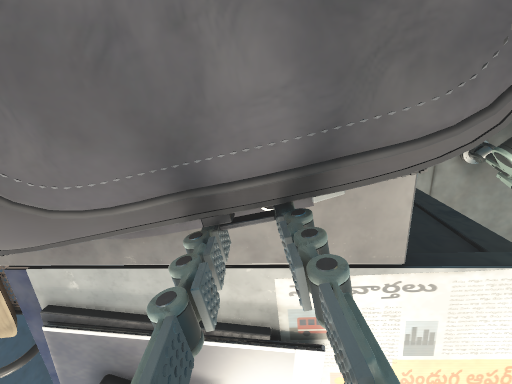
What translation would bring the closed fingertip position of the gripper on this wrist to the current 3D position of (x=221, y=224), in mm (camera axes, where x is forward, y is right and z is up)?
(-1, -18, 7)

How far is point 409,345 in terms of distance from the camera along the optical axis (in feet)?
0.906

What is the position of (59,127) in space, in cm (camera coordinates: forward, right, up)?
(8.5, -6.7, 2.2)

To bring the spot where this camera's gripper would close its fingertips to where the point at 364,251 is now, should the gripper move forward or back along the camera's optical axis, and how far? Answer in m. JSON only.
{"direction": "forward", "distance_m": 0.098}

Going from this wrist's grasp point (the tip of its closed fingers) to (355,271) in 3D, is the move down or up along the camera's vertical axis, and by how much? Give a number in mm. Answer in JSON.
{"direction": "down", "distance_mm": 54}

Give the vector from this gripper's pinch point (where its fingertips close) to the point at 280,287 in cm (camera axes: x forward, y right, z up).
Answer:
(11.9, 2.9, -7.5)

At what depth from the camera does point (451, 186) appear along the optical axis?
0.965 m

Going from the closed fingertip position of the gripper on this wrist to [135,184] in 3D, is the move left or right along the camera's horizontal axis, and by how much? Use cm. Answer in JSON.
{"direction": "left", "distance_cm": 4.9}

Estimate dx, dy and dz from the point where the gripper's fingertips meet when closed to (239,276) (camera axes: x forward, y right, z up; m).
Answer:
(0.119, -0.015, -0.064)

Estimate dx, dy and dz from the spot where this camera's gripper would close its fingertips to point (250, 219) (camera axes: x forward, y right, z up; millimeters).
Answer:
(-4, 0, 11)

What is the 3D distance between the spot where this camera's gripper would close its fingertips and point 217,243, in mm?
23

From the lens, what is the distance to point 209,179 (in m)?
0.107

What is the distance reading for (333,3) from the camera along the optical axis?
0.073 metres

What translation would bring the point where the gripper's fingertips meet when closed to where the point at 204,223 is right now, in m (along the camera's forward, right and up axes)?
(-0.003, -0.027, 0.008)

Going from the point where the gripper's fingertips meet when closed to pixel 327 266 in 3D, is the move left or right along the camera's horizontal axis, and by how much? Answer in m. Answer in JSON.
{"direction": "right", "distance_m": 0.028}

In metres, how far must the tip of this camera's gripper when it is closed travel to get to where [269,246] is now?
0.110

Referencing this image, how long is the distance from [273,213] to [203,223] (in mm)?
41

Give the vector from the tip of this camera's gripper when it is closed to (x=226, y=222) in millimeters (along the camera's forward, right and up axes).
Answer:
(-4, -14, 9)
